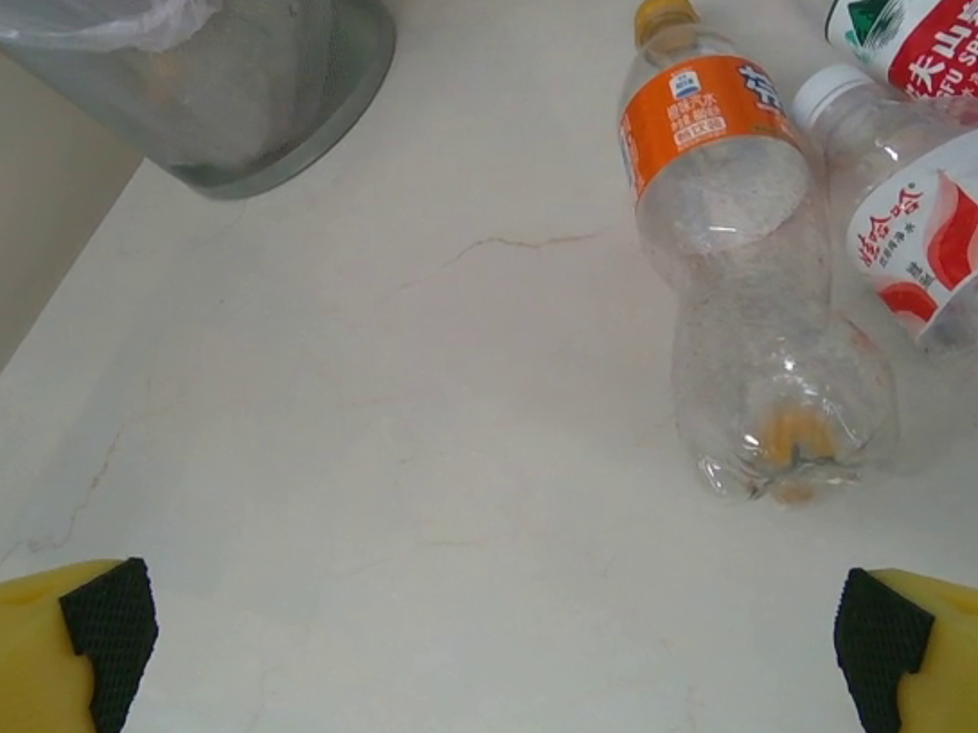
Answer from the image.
If the orange-labelled bottle seen at 732,259 swapped spots with whatever lies at the centre of the frame, would the orange-labelled bottle seen at 732,259 head left or right?
left

Counting the white-capped bottle seen at 957,212 and the orange-labelled bottle seen at 732,259, how many lie further right in the image than the orange-labelled bottle seen at 732,259: one or none?
one

